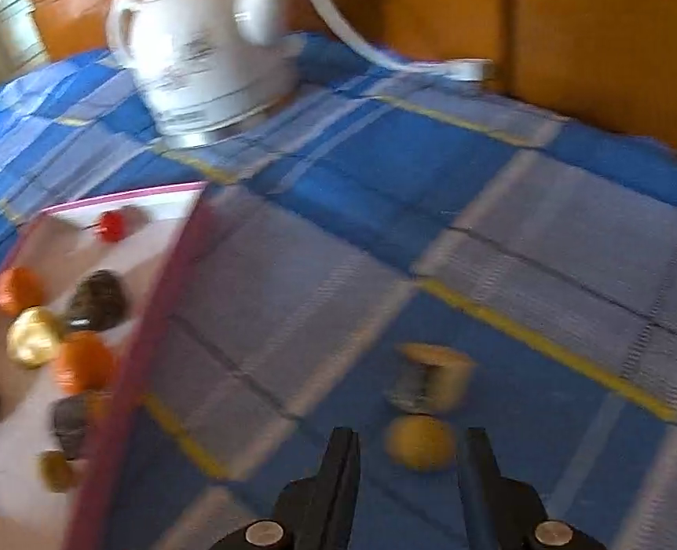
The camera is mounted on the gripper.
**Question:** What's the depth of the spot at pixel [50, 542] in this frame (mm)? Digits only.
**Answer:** 206

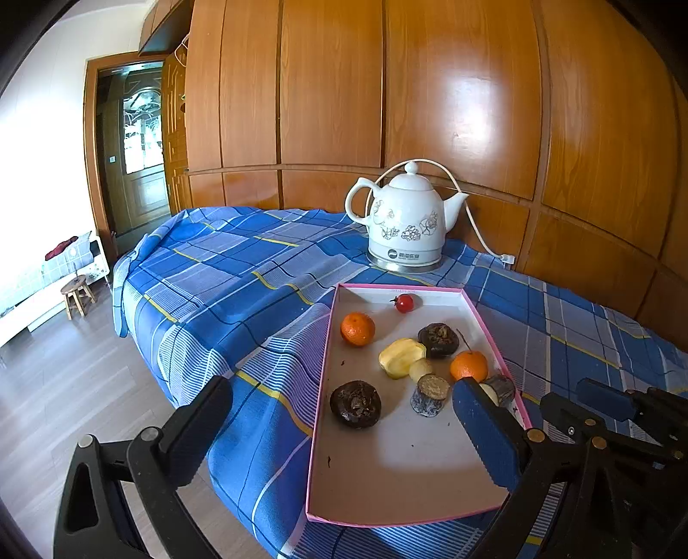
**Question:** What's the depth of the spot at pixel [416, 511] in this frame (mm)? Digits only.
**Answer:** 146

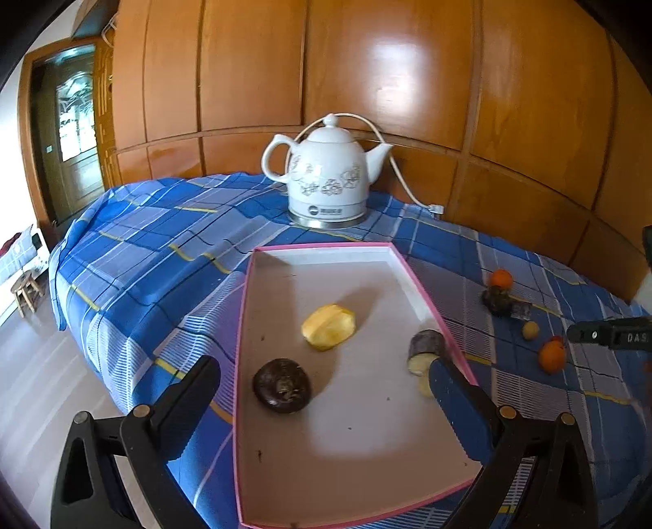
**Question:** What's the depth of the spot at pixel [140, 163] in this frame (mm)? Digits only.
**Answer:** 814

